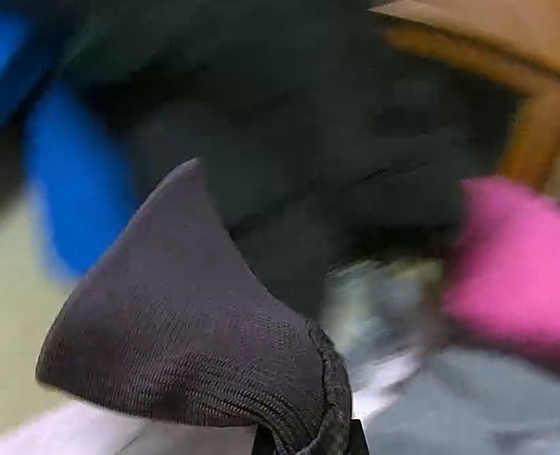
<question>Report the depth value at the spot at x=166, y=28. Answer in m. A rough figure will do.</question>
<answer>0.22m, roughly.</answer>
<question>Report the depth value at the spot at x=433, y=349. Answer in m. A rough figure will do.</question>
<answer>0.45m, roughly.</answer>
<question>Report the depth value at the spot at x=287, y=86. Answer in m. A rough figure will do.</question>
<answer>0.26m, roughly.</answer>
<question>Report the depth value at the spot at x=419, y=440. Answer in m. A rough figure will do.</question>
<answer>0.35m, roughly.</answer>
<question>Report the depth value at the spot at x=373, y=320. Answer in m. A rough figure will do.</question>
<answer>0.42m, roughly.</answer>
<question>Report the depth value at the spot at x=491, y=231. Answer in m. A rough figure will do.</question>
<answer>0.38m, roughly.</answer>
